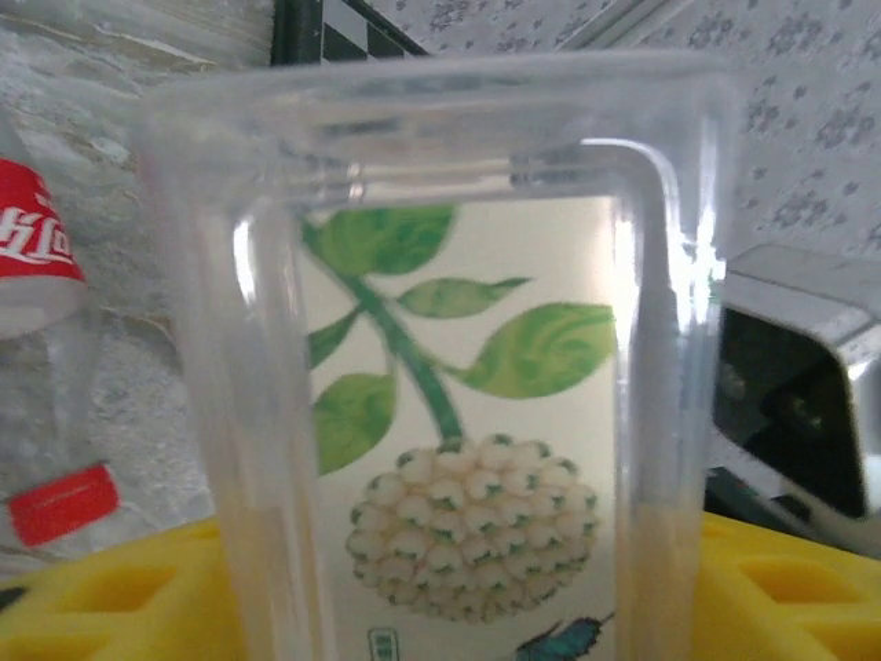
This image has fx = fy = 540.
Question: If you want to line up with the red-labelled cola bottle located at x=35, y=248, is it a left or a right move? Format: JSON
Answer: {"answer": "left"}

Question: my fingertips and the leaf-and-white-flower label located at x=461, y=413, less than 1 in apart? Format: JSON
Answer: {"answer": false}

Question: how much further does the gripper need to advance to be level with the red-labelled cola bottle located at x=35, y=248
Measure in inches. Format: JSON
Answer: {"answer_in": 4.2}

